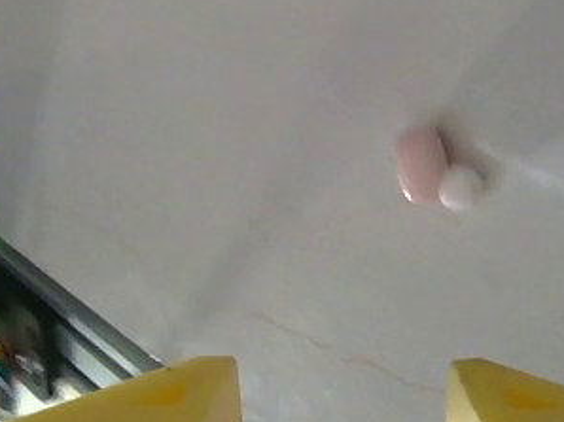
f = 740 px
### The surface at [57, 383] or the surface at [440, 17]: which one is nearer the camera?
the surface at [440, 17]

### What's the depth of the surface at [491, 267] in this frame?
21.2 cm

### Given the surface at [36, 142] and the surface at [309, 139], return the one closer to the camera.
the surface at [309, 139]

### distance from camera to the surface at [328, 214]?
25.1 cm

### depth of the surface at [55, 347]
45.2 cm

